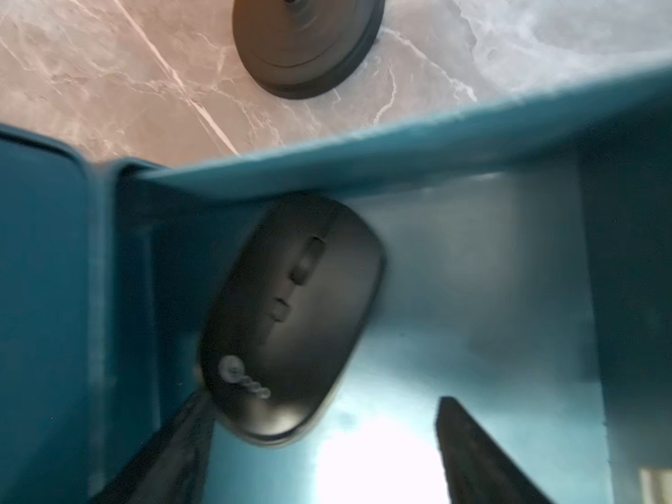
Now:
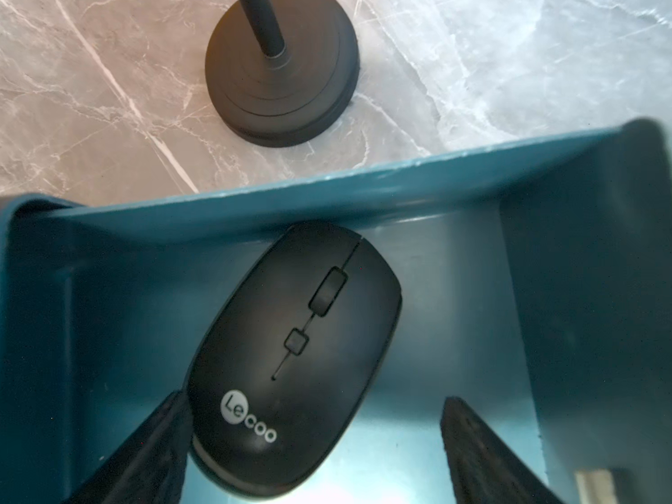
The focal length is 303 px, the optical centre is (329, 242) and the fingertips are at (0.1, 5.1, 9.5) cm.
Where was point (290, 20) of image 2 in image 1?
out of view
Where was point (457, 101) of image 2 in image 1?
[496, 19]
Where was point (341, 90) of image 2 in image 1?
[364, 27]
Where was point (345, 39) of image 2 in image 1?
out of view
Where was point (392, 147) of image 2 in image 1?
[422, 82]
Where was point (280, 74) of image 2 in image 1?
[301, 19]
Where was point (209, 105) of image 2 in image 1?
[240, 65]
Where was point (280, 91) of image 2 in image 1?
[301, 37]
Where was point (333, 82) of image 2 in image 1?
[355, 19]
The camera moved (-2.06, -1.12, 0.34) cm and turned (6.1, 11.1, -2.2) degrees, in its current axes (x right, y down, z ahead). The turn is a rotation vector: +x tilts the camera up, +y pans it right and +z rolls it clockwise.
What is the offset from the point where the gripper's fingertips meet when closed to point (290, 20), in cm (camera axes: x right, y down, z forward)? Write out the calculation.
Same point in image 1: out of view, so can't triangulate
Estimated depth ≈ 21.5 cm
Right of the camera ≈ -2.8 cm
Down from the camera ≈ -14.7 cm
From the fingertips = (right, down, depth) - fingertips = (-2.8, -14.7, 21.5) - (0.1, 5.1, 9.5) = (-2.9, -19.8, 12.0) cm
Between the fingers? no
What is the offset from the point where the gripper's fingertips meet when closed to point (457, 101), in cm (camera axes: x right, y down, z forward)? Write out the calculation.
Same point in image 1: (496, 19)
Lens distortion: small
Corrected for the turn = (496, 19) rotated by (-6.1, -11.1, 2.2) degrees = (425, 85)
Disparity in x = 425 - 457 = -32 px
Pixels from centre = 425 - 329 = 96 px
Depth = (focal length × move right - pixels from centre × move ahead) / disparity = (303 × (-2.06) - 96 × 0.34) / (-32) = (-624.18 - 32.64) / (-32) = -656.82 / (-32) = 20.5 cm
Right of the camera ≈ 8.7 cm
Down from the camera ≈ -8.9 cm
From the fingertips = (right, down, depth) - fingertips = (8.7, -8.9, 20.5) - (0.1, 5.1, 9.5) = (8.6, -14.0, 11.0) cm
Between the fingers? no
